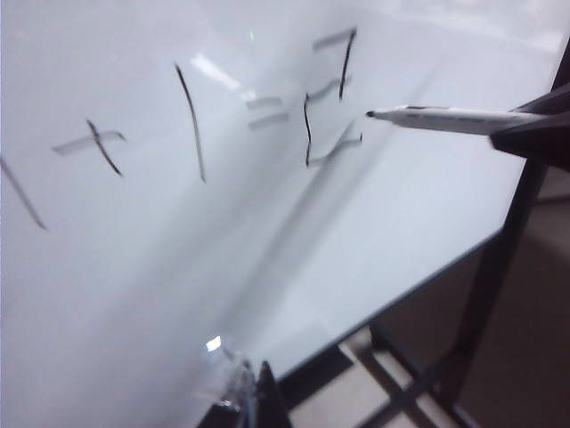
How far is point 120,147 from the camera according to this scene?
220mm

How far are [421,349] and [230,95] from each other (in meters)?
1.14

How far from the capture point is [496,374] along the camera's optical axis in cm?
113.3

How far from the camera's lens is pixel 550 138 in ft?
0.70

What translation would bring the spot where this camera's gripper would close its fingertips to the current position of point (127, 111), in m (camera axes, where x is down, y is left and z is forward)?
(-0.092, 0.077, 0.117)

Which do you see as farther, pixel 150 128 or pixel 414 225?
pixel 414 225

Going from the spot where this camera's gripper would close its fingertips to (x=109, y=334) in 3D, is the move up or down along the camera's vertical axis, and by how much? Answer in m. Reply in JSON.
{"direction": "down", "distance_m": 0.046}

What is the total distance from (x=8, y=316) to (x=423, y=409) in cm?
107.3

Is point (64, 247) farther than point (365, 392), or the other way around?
point (365, 392)

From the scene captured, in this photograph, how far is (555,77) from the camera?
0.45 meters

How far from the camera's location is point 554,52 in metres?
0.42

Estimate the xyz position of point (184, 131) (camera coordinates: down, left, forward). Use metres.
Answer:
(-0.049, 0.063, 0.236)

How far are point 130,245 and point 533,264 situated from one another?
148.6cm

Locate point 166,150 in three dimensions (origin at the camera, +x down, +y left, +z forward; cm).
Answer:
(-3.8, 7.3, 23.6)

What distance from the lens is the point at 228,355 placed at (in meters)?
0.38

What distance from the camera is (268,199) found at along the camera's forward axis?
0.30 m

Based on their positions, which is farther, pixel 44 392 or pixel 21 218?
pixel 44 392

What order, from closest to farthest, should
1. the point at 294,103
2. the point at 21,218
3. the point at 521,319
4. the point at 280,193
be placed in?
the point at 21,218, the point at 294,103, the point at 280,193, the point at 521,319

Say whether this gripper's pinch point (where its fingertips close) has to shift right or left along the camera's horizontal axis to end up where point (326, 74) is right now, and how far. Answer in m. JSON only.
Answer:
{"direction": "right", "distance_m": 0.032}

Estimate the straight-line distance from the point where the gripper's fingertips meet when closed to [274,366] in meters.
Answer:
0.36

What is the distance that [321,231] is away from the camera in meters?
0.36

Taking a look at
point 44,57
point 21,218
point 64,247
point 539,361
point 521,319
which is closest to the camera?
point 44,57

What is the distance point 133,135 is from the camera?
22.0 cm

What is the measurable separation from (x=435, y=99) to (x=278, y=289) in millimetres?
217

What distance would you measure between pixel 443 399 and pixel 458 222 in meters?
0.70

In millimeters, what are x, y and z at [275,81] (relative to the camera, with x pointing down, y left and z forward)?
(-83, 11, 252)

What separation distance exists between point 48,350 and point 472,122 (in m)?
0.30
